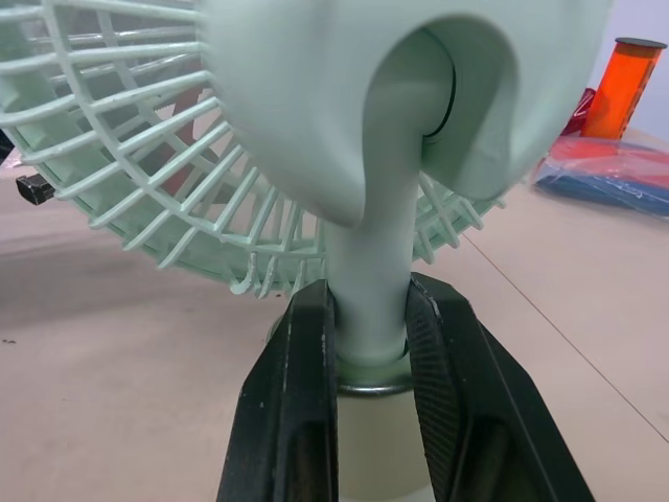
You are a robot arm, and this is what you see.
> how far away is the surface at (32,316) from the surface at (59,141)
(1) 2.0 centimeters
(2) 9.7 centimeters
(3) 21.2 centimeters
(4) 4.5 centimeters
3
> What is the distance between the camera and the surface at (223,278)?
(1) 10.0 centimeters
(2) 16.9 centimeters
1
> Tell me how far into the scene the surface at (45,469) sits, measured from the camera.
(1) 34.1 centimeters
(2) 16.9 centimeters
2
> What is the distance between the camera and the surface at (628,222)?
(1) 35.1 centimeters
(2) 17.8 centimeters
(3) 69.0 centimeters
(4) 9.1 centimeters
1
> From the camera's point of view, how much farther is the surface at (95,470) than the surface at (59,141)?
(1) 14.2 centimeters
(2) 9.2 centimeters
2
